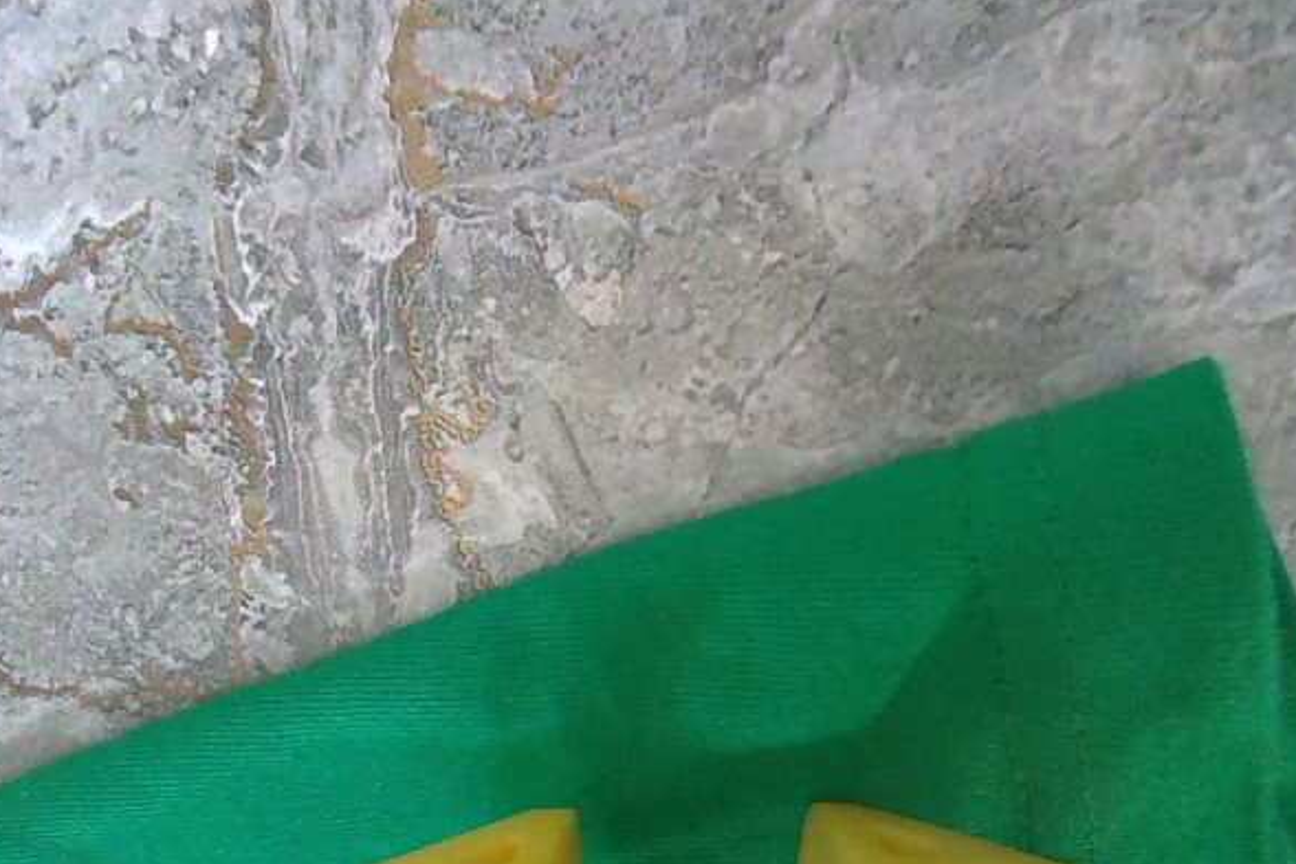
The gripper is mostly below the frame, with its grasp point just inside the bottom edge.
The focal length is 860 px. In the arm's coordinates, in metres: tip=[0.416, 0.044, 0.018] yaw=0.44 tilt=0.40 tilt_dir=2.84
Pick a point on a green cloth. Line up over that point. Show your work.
Green cloth: at (1033, 638)
Where the gripper would land: (707, 834)
Offset right in the image: about 0.033 m
Offset up in the image: about 0.025 m
Image right, in the arm's axes = (cos(yaw), sin(yaw)) = (cos(0.44), sin(0.44)) = (0.905, 0.426)
Image up, in the arm's axes = (-sin(yaw), cos(yaw)) = (-0.426, 0.905)
Move = offset right * image right + offset up * image up = 0.033 * (0.905, 0.426) + 0.025 * (-0.426, 0.905) = (0.019, 0.037) m
Target = tip + move = (0.416, 0.044) + (0.019, 0.037) = (0.435, 0.081) m
Distance to move = sqrt(0.019^2 + 0.037^2) = 0.042 m
Lined up before moving (within 0.02 m)? 0.042 >= 0.02, so no
